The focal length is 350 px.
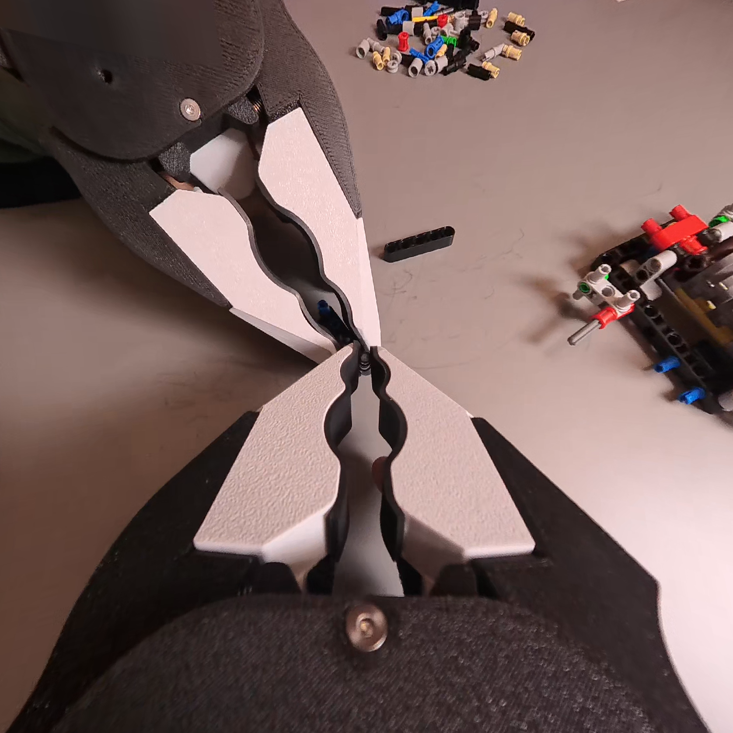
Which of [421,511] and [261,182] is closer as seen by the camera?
[421,511]

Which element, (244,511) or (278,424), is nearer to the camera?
(244,511)

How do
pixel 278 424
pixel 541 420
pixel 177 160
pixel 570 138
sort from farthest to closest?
pixel 570 138 → pixel 541 420 → pixel 177 160 → pixel 278 424

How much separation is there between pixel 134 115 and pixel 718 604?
0.873 feet

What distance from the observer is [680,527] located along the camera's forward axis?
0.140 meters

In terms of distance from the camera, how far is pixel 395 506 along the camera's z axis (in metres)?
0.070

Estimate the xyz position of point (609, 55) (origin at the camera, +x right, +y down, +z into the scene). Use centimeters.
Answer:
(16.2, -20.6, 24.2)

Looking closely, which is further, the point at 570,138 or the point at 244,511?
the point at 570,138

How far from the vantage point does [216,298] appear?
0.451 feet

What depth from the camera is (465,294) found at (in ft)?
0.616

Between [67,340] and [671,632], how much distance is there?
312 millimetres

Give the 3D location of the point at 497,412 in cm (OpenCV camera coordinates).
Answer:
(6.1, 2.2, 16.4)

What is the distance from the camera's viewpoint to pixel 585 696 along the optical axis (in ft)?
0.136

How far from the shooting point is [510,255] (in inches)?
7.63

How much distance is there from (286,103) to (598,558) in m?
0.155

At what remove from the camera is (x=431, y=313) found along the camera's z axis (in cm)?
18.5

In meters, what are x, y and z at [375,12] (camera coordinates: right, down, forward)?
(0.007, -0.270, 0.281)

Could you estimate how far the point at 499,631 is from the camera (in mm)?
47

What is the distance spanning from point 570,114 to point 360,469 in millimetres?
252

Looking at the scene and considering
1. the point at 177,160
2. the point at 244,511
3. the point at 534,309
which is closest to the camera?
the point at 244,511

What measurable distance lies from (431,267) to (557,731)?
184 millimetres

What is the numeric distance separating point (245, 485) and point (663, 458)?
6.80 inches

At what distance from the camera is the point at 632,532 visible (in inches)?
5.55
